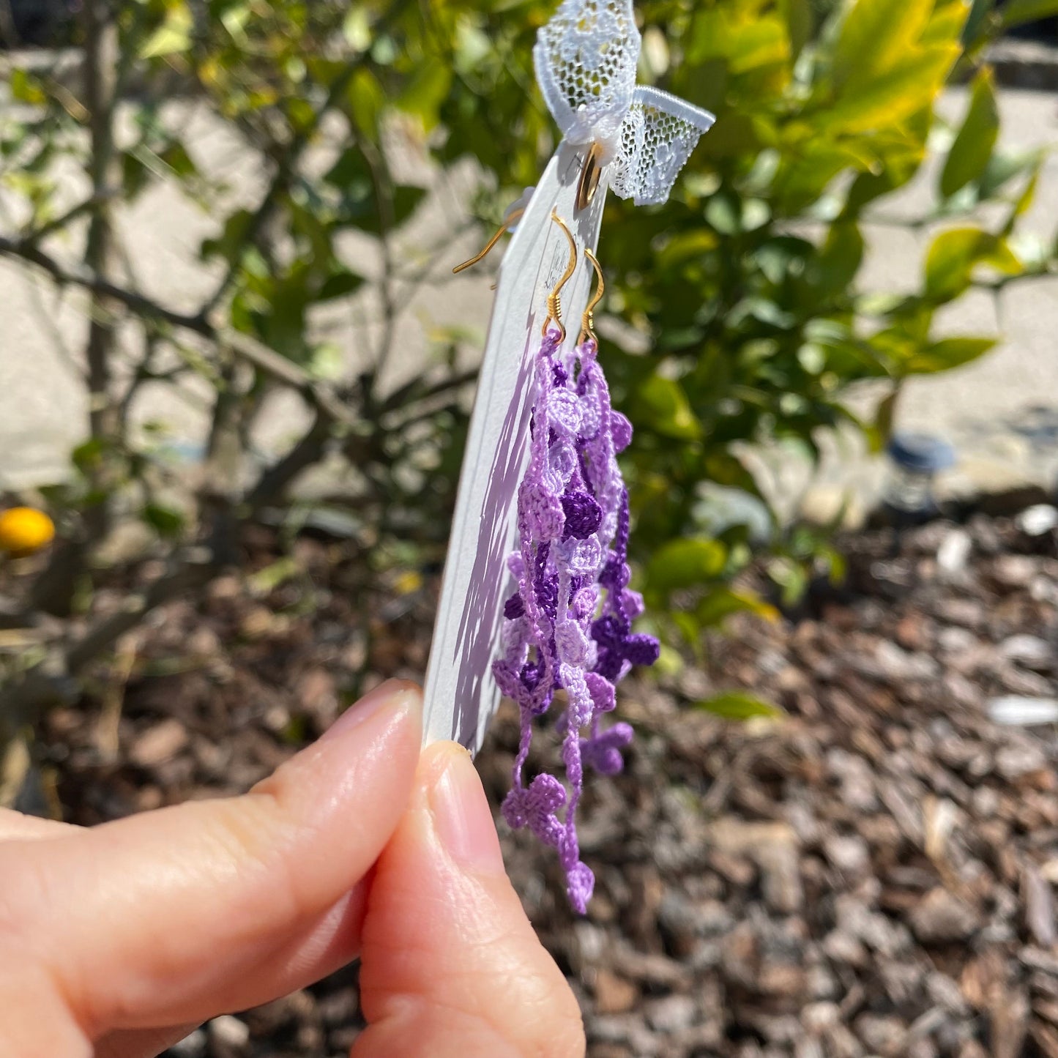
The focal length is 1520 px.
Question: Tell me how wide the crochet earring at (567,587) is. Give it in cm. Just the number.
Answer: 1.7

Question: So how far away from us is the gold ear wire at (562,282) in this picture in cm? Just the number.
Answer: 18.0

Question: What's the overall length of the crochet earring at (567,587) in cm? Just the number.
Answer: 8.8

